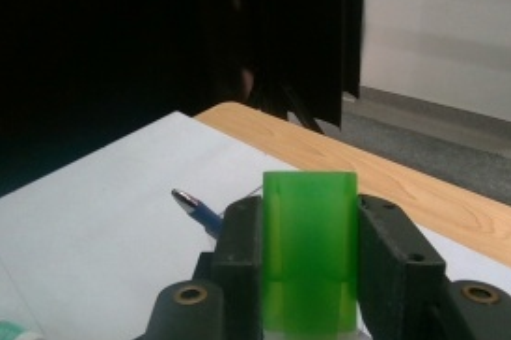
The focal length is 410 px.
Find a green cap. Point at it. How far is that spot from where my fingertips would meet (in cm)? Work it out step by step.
Where the fingertips would meet: pixel (305, 230), depth ~ 11.2 cm
Green cap: pixel (308, 197), depth ~ 9.4 cm
Forward = object depth - fingertip depth = 9.4 - 11.2 = -1.8 cm
Right of the fingertips ~ -0.1 cm
Down from the fingertips ~ -0.9 cm
Total distance = sqrt(forward**2 + right**2 + down**2) = sqrt((-1.8)**2 + (-0.1)**2 + (-0.9)**2) = 2.0 cm
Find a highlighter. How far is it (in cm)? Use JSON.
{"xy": [308, 277], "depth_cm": 9.3}
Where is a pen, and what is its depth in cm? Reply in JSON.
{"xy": [198, 212], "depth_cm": 24.3}
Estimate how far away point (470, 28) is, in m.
1.452
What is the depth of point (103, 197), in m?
0.473
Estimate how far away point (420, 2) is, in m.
1.529
